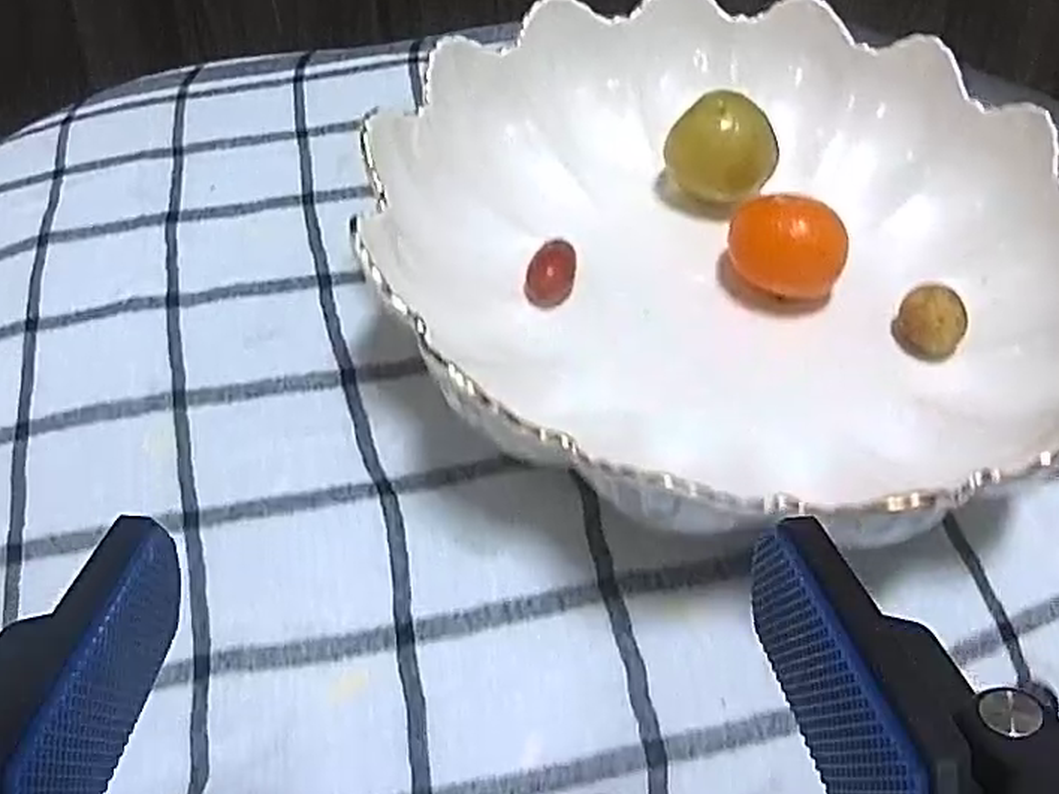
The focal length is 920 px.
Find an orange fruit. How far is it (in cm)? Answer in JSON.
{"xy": [787, 245], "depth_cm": 31.9}
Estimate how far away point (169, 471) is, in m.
0.291
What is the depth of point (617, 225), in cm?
37.9
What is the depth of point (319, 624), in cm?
25.3
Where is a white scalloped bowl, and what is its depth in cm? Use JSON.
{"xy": [703, 407], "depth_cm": 30.5}
